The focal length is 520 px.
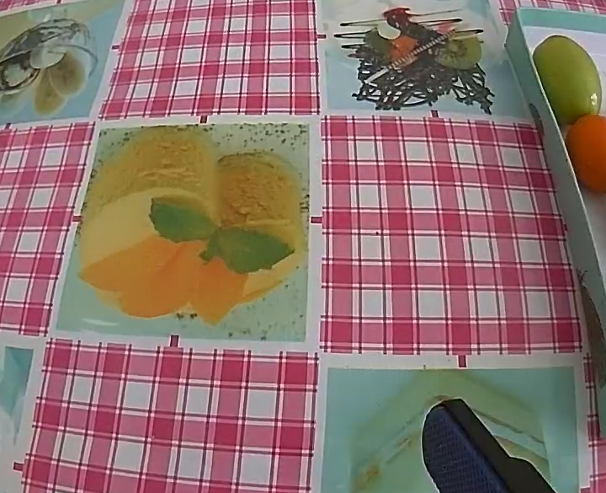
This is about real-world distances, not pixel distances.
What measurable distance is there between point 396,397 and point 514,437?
0.055m

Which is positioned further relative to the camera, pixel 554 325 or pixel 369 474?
pixel 554 325

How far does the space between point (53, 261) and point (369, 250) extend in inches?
5.94

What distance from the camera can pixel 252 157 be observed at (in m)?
0.254

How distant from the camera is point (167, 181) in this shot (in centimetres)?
24.9

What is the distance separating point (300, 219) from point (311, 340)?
0.188 feet

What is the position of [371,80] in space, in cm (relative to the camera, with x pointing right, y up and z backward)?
(4.0, 9.1, -27.6)

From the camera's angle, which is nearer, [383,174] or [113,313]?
[113,313]

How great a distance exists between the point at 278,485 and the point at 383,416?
0.050 m

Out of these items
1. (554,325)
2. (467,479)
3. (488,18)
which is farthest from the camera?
(488,18)

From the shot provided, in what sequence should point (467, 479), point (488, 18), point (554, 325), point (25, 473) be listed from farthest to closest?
point (488, 18), point (554, 325), point (25, 473), point (467, 479)

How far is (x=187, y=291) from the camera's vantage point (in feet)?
0.736

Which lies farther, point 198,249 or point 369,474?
point 198,249

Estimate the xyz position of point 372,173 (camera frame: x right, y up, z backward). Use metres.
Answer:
(0.034, 0.035, -0.250)

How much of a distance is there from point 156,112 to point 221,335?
0.431 ft

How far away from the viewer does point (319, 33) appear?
0.294 m

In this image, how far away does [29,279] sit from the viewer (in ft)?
0.740

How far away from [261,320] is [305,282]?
25 mm

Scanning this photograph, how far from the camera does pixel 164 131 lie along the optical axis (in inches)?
10.31

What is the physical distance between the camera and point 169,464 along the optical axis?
19.0 centimetres

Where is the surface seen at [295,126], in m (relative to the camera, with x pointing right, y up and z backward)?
(-0.003, 0.061, -0.263)

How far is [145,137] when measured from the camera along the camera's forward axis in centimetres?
26.0

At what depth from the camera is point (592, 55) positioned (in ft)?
0.926
